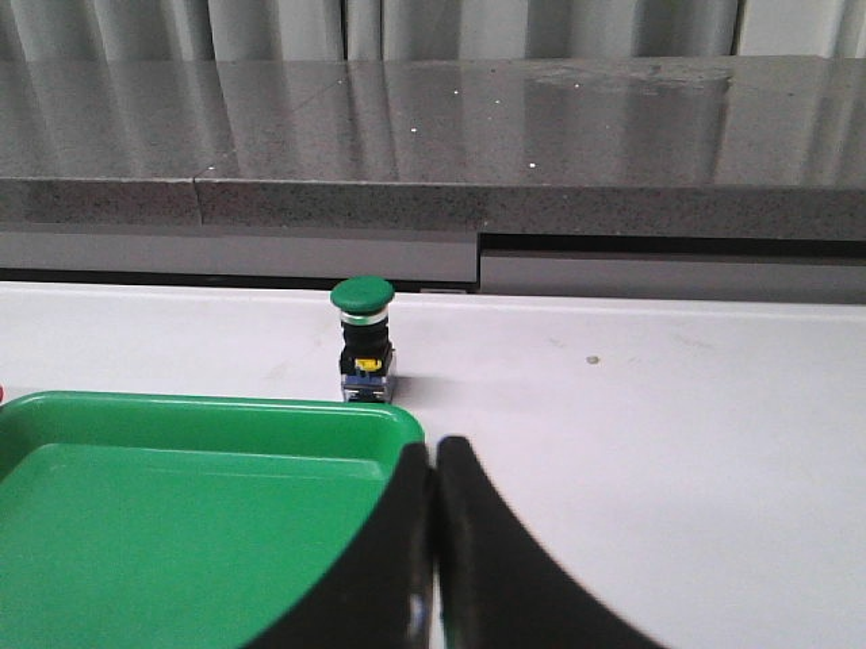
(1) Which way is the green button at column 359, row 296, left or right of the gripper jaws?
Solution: left
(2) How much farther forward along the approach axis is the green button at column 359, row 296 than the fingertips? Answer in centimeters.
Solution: 27.0 centimeters
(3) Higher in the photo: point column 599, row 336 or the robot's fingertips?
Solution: point column 599, row 336
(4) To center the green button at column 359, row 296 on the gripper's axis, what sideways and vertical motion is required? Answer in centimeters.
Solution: left: 4.6 centimeters; down: 5.9 centimeters
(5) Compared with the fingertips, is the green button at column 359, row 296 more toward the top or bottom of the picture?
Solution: top
